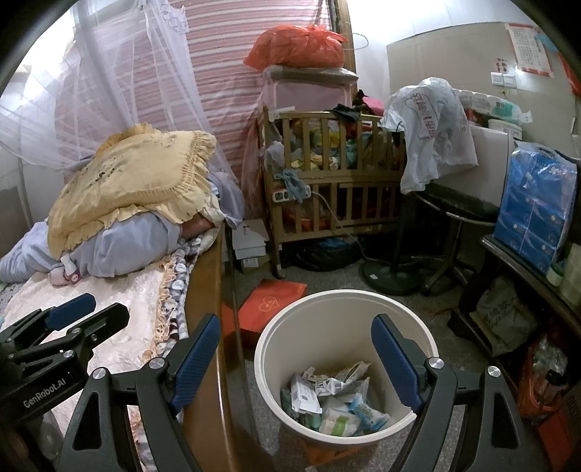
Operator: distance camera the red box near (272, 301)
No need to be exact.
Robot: Roughly 90 centimetres from the viewpoint.
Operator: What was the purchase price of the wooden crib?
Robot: The photo cannot tell.
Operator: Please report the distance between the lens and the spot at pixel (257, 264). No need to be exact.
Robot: Roughly 124 centimetres from the viewpoint.
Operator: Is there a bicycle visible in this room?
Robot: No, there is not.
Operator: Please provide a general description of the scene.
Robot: The photo shows a cluttered bedroom with a bed on the left, pillows piled upon it, and a sheer net hanging above. A wooden crib filled with assorted belongings stands at the back, and a round, light-coloured bin containing discarded packaging sits on the floor in the foreground. Dark mechanical gripper parts with blue pads extend into view from the lower edge.
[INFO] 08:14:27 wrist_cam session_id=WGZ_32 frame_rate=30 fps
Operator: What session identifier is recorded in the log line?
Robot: The recorded session identifier is WGZ_32.
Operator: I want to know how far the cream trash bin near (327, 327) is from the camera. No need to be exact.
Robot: The cream trash bin near (327, 327) sits about 41 centimetres away.
